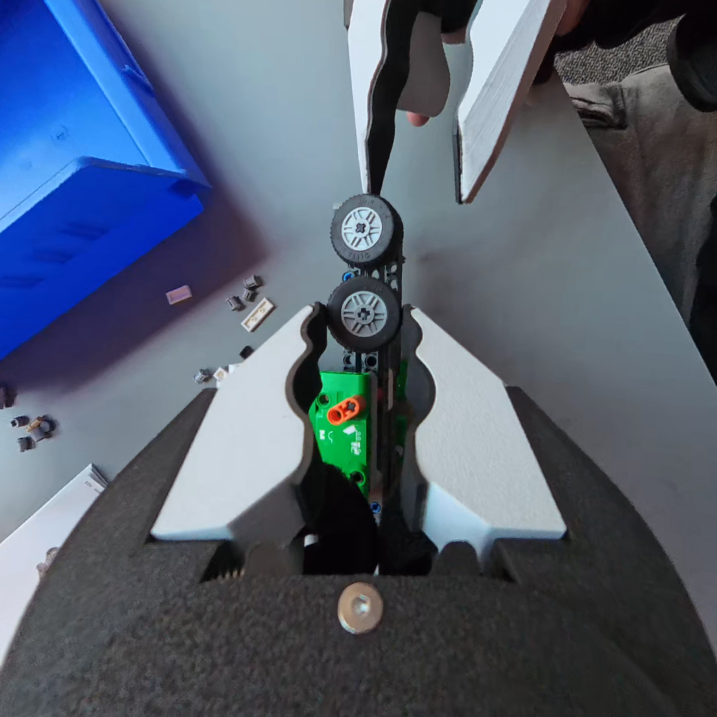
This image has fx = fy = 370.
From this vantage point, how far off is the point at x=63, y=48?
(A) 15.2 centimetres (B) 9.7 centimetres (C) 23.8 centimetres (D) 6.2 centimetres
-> C
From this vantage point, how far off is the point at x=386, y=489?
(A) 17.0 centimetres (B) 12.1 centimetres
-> A
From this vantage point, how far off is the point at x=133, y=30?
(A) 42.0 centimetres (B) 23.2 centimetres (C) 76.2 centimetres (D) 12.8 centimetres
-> B
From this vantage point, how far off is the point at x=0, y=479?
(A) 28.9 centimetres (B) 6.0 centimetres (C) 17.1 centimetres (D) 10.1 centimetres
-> A
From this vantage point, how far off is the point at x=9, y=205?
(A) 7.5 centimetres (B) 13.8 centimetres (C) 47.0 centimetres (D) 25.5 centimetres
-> D
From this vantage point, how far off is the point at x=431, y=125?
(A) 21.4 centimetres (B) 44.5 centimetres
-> A
